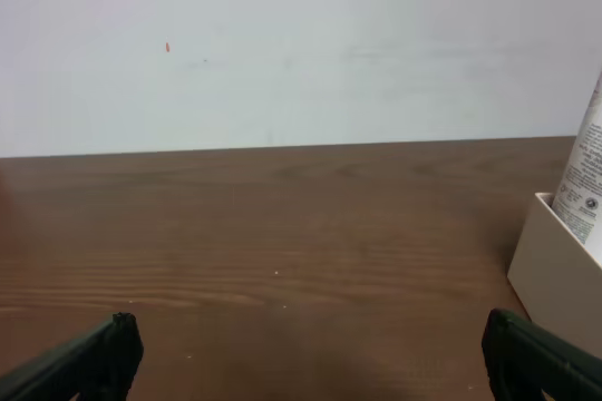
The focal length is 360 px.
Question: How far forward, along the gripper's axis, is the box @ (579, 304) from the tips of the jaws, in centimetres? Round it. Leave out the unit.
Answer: 11

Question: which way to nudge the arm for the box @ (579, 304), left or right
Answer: right

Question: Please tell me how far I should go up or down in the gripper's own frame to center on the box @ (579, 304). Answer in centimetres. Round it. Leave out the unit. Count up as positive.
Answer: -9

